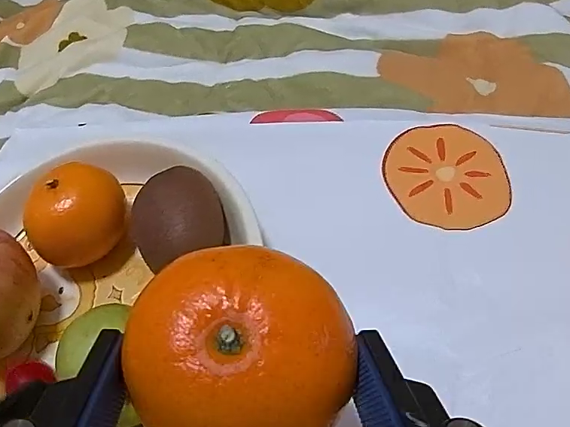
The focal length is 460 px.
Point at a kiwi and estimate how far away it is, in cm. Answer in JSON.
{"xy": [178, 215], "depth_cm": 22.6}
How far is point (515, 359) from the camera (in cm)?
18.7
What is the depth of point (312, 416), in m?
0.094
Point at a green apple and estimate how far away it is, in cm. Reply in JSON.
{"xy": [77, 340], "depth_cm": 17.8}
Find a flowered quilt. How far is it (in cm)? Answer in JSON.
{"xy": [483, 8], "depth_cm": 60.2}
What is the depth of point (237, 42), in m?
0.700
